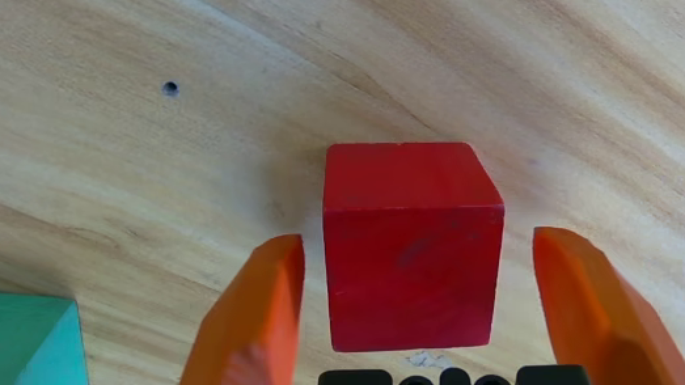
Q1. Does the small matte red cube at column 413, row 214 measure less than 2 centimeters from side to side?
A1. no

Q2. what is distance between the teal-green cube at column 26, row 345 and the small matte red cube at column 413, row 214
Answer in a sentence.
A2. The real-world distance between the teal-green cube at column 26, row 345 and the small matte red cube at column 413, row 214 is approximately 11.7 centimeters.

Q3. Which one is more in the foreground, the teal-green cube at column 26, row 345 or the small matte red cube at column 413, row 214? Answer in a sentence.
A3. From the camera's viewpoint, the closer of the teal-green cube at column 26, row 345 and the small matte red cube at column 413, row 214 is the small matte red cube.

